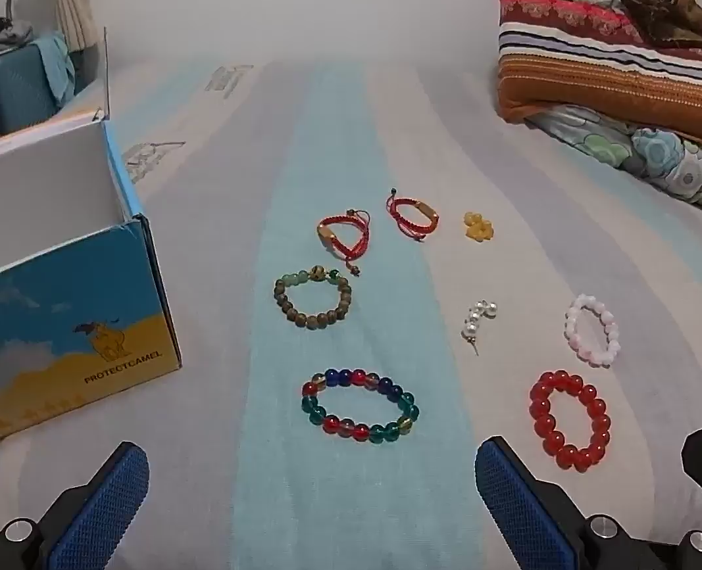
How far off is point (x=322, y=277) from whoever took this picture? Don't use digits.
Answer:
Thirty-three centimetres
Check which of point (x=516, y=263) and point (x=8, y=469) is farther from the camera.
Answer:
Point (x=516, y=263)
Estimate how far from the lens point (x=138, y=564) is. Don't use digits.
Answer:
Sixteen centimetres
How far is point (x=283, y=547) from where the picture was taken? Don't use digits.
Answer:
Eighteen centimetres
